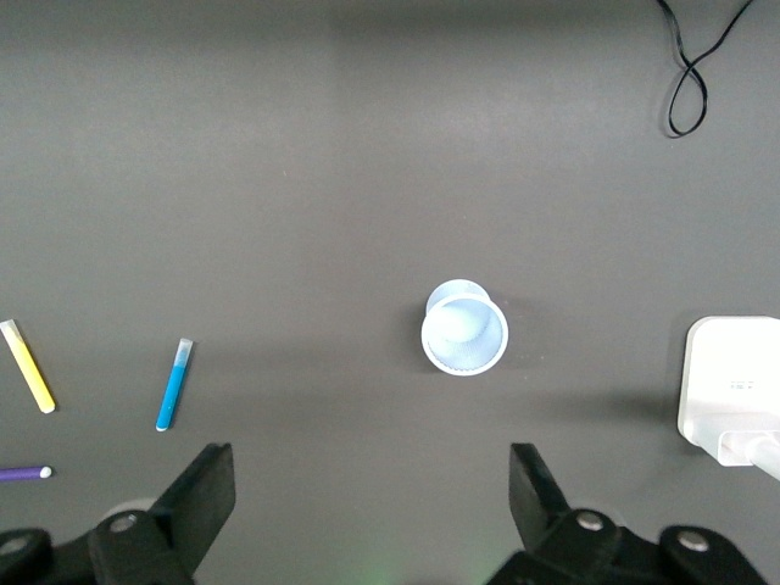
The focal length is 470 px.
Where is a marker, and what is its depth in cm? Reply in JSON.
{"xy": [9, 328], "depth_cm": 61.2}
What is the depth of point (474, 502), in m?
0.641
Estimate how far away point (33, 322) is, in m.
0.613
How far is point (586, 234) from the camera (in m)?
0.565
